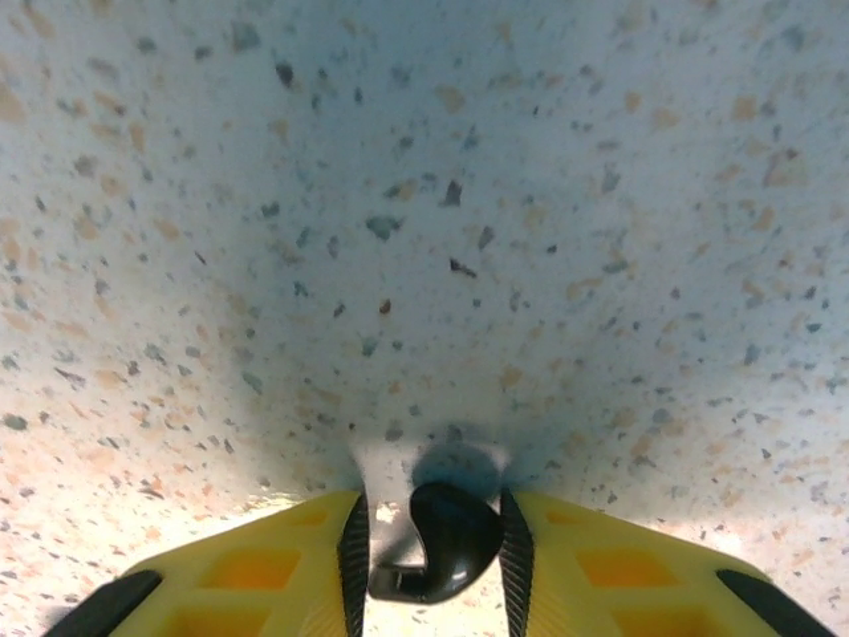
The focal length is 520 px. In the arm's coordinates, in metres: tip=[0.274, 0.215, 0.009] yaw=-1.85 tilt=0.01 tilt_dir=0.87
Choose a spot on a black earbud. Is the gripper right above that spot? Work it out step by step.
Black earbud: at (449, 536)
Going straight down, the gripper lands at: (434, 516)
Offset right in the picture ≈ 0.002 m
Offset up in the picture ≈ 0.003 m
Picture right, in the arm's axes = (cos(yaw), sin(yaw)) = (cos(-1.85), sin(-1.85)) = (-0.276, -0.961)
Picture up, in the arm's axes = (-sin(yaw), cos(yaw)) = (0.961, -0.276)
Move = offset right * picture right + offset up * picture up = 0.002 * (-0.276, -0.961) + 0.003 * (0.961, -0.276) = (0.002, -0.003) m
New position = tip + move = (0.274, 0.215) + (0.002, -0.003) = (0.276, 0.212) m
Distance to move = sqrt(0.002^2 + (-0.003)^2) = 0.004 m
Lined up (within 0.02 m)? 0.004 < 0.02, so yes
